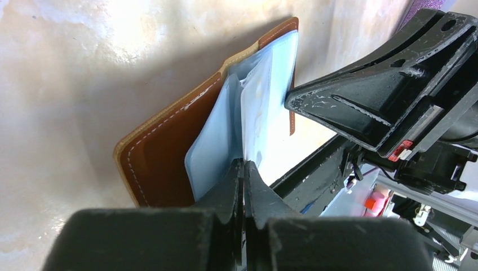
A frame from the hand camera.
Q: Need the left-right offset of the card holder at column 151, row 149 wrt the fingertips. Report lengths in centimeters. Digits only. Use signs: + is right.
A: -4.5
